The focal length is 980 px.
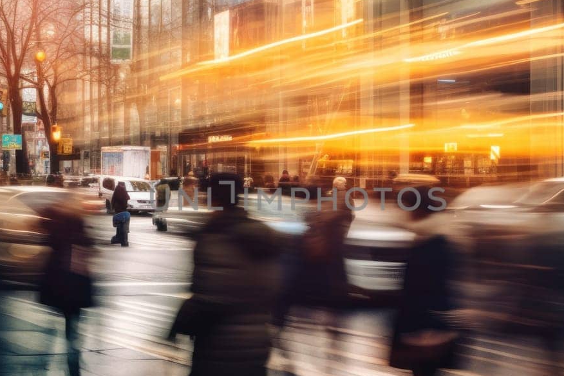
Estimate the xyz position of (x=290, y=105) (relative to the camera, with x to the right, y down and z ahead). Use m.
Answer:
(0.19, -1.74, 20.87)

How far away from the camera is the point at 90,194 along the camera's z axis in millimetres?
16091

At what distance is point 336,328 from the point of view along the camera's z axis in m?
10.8

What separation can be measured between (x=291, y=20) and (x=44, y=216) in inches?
536

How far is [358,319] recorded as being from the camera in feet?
41.7

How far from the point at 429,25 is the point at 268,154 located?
871 centimetres

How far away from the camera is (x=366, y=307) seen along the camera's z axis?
13.7 m

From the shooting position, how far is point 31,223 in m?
13.6

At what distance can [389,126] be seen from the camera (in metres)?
21.0

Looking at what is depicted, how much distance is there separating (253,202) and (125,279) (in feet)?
37.8

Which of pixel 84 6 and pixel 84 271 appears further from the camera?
pixel 84 6

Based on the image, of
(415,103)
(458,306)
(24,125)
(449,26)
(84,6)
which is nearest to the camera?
(458,306)

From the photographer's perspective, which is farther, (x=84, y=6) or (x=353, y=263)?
(x=84, y=6)

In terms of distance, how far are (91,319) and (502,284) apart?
7.43 m

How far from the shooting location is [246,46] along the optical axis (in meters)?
39.1

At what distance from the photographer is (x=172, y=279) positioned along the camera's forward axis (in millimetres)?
17797

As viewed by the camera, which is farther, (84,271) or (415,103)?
(415,103)

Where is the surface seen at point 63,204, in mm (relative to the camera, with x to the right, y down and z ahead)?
(-2079, 157, 9396)

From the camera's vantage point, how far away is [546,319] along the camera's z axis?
42.9 feet

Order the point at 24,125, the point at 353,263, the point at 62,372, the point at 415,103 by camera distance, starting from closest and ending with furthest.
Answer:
1. the point at 62,372
2. the point at 353,263
3. the point at 415,103
4. the point at 24,125

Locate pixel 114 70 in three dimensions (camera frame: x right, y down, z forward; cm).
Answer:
(-930, -651, 5478)

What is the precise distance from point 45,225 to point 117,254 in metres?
13.6

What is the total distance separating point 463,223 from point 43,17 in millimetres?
34749
